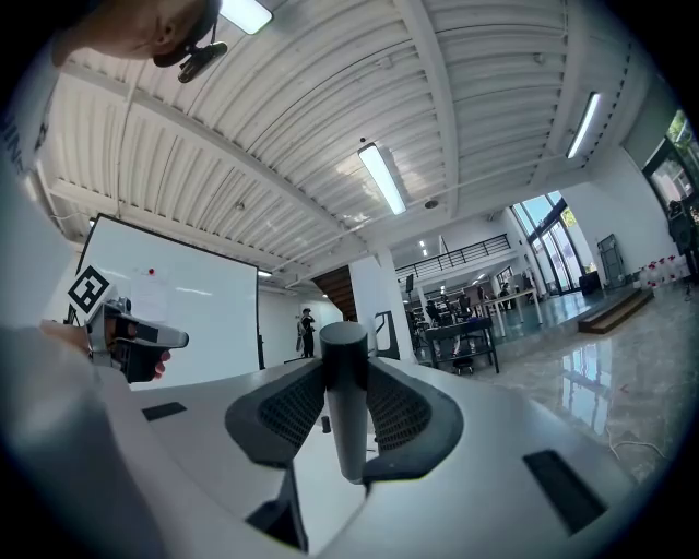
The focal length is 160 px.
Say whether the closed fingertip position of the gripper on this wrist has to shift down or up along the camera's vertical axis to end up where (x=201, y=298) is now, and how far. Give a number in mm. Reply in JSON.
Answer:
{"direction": "down", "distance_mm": 90}

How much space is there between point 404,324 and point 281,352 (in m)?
3.739

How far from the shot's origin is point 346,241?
351.4cm

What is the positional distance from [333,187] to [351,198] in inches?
13.59

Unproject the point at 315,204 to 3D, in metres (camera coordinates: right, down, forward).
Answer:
(-0.475, -1.043, 2.244)

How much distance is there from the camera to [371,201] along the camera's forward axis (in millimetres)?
2430

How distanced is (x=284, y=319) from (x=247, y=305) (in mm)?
4165

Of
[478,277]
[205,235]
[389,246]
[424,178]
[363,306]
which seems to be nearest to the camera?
[424,178]

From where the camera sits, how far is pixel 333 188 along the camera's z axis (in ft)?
6.824

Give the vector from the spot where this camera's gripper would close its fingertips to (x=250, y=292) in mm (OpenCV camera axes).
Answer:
(-776, 70, 1106)

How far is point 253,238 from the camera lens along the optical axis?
278.6cm

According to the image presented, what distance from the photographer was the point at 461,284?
5.458 metres

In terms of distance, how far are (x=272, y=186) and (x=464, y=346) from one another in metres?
3.632

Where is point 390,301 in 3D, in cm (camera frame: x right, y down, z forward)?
(82.2, 48.6, 311.2)

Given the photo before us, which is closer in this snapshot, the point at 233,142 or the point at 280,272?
the point at 233,142

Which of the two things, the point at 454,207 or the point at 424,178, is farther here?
the point at 454,207

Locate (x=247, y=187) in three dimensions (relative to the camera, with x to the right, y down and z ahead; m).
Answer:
(-1.276, -1.139, 1.752)

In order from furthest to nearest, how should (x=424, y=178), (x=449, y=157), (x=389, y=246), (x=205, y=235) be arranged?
(x=389, y=246) → (x=205, y=235) → (x=424, y=178) → (x=449, y=157)

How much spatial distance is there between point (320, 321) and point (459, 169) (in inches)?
211.15

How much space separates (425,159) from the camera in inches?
68.63

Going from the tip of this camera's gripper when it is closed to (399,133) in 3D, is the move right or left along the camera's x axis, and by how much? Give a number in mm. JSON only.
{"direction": "right", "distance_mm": 558}

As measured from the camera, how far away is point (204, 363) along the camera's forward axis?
754 mm

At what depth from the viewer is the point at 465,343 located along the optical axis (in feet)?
8.039

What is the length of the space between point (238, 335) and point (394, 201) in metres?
2.225

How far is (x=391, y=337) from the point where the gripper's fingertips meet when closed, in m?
3.522

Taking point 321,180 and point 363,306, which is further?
point 363,306

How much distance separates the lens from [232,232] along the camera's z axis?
2.463 m
